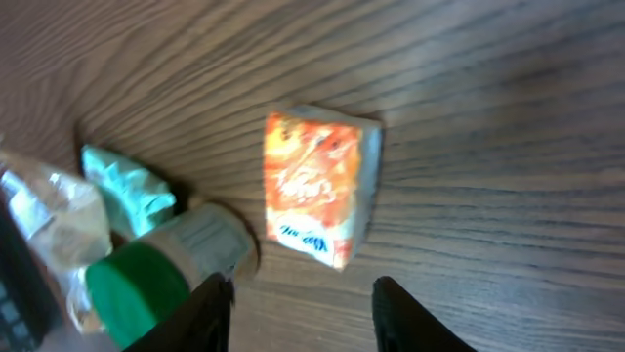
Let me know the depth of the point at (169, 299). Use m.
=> 0.164 m
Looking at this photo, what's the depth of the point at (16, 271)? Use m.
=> 0.478 m
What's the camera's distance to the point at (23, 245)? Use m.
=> 0.486 m
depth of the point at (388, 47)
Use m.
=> 0.143 m
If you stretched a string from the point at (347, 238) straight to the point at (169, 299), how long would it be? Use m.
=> 0.098 m
